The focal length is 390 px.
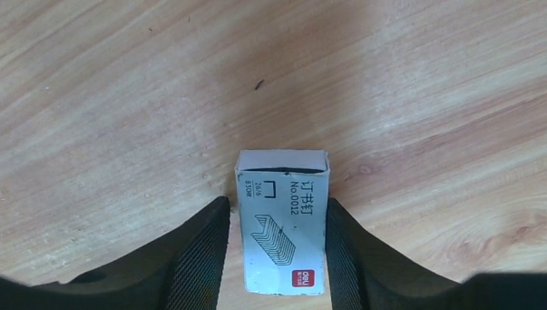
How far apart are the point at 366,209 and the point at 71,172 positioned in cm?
11.4

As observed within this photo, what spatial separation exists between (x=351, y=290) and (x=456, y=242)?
0.336 ft

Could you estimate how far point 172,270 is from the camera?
8.0 cm

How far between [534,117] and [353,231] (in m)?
0.081

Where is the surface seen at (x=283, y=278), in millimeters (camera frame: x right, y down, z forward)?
(4, 46, 145)

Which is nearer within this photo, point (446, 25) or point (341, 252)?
point (341, 252)

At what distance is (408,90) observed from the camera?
0.424 feet

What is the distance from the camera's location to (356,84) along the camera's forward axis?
5.09 inches

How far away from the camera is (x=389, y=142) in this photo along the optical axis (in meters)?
0.138

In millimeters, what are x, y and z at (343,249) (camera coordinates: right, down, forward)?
(17, 23, 93)

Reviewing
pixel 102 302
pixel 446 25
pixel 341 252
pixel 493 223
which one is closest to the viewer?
pixel 102 302

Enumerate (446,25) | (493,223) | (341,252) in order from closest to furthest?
(341,252) → (446,25) → (493,223)

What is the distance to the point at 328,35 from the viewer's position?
0.402 feet

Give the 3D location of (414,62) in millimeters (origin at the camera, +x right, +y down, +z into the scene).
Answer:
(46, -30, 125)

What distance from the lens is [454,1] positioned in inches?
4.57

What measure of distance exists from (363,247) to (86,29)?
108mm

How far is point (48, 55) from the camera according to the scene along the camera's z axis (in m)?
0.131

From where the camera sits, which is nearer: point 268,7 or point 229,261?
point 268,7

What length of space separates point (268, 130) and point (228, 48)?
0.031 m

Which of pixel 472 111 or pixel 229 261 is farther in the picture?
pixel 229 261

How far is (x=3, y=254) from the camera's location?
0.172 metres

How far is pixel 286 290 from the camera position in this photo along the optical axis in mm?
148
